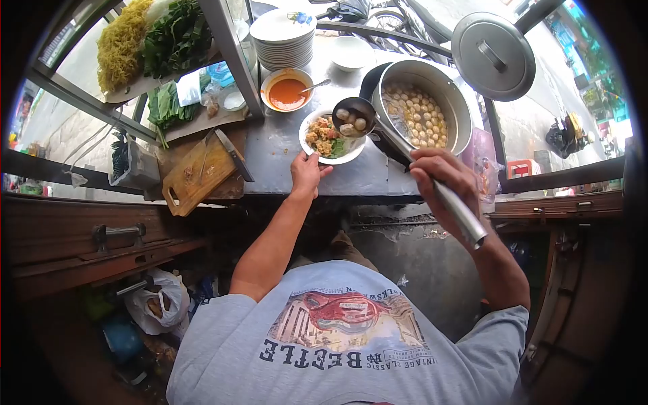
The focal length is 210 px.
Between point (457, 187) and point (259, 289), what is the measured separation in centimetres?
36.7

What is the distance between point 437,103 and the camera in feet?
2.234

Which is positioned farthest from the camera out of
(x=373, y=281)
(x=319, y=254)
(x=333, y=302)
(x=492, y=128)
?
(x=319, y=254)

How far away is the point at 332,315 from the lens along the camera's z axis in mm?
301

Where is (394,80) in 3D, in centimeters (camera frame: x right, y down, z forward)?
(27.6, -44.4, 66.4)

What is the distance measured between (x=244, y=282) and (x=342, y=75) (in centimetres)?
65.7

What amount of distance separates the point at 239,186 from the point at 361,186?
343 mm

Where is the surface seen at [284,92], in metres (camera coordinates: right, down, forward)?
(-0.108, -0.306, 0.545)

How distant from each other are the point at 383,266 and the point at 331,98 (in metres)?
1.309

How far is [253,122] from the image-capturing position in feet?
1.892

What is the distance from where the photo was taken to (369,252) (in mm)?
1491

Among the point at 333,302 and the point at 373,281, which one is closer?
the point at 333,302

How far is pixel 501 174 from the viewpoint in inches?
25.24

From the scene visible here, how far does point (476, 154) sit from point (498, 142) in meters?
0.164

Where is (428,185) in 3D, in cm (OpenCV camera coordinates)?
(13.1, -1.5, 23.2)

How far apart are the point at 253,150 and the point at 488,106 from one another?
870 millimetres

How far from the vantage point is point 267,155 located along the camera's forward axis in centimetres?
57.2

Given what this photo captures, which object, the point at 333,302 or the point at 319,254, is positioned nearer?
the point at 333,302

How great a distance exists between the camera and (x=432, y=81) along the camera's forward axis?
0.613m

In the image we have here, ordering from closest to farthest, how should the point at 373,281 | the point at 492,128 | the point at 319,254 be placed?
the point at 373,281 < the point at 492,128 < the point at 319,254

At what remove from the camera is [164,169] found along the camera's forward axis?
540 mm

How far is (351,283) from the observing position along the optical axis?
0.436 metres

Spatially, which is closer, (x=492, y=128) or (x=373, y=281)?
(x=373, y=281)
